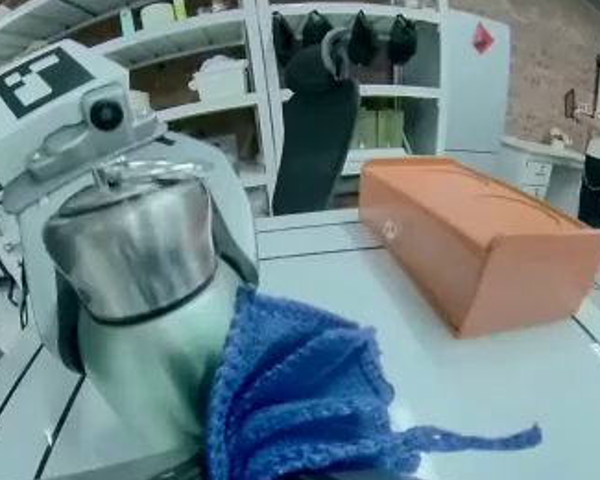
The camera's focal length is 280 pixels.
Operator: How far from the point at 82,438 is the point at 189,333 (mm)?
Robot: 141 mm
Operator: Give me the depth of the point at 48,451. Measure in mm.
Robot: 100 mm
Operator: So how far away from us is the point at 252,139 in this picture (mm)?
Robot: 2022 mm
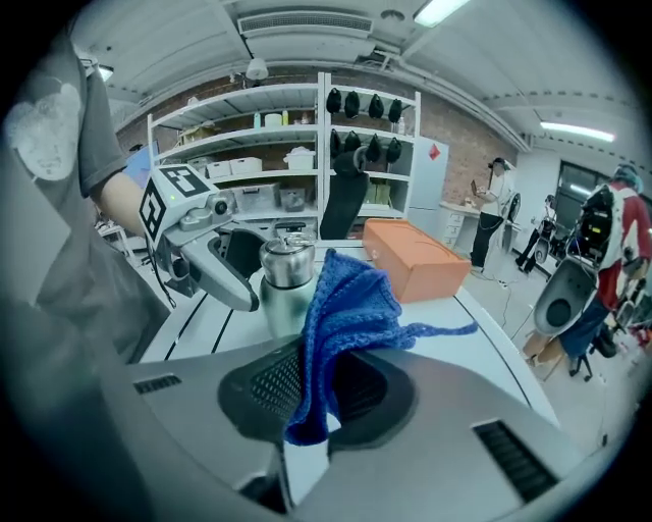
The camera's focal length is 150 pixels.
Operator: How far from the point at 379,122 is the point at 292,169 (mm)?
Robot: 1460 mm
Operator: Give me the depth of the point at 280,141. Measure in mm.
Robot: 1642 mm
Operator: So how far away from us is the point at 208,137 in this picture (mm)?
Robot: 1152 mm
